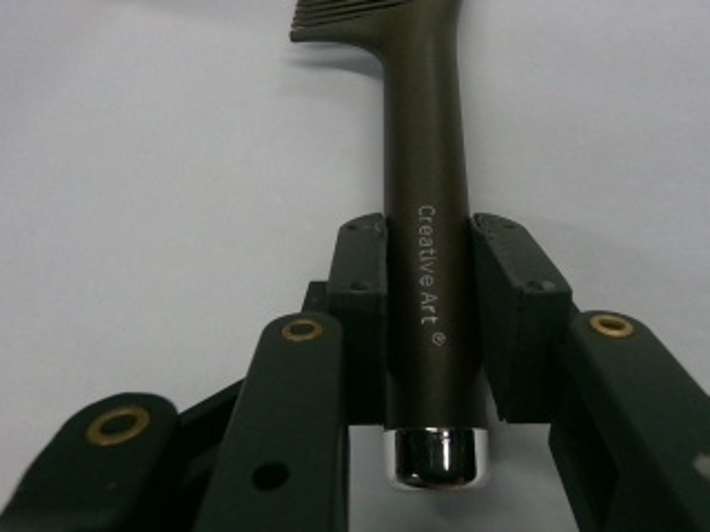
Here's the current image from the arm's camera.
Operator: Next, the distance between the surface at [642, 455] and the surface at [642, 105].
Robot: Approx. 0.099 metres
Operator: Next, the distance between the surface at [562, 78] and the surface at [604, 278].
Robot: Approx. 0.056 metres
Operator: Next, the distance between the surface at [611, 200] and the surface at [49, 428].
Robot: Approx. 0.142 metres
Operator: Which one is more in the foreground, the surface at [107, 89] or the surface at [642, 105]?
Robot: The surface at [642, 105]
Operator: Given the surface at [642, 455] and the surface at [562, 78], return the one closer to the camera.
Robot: The surface at [642, 455]
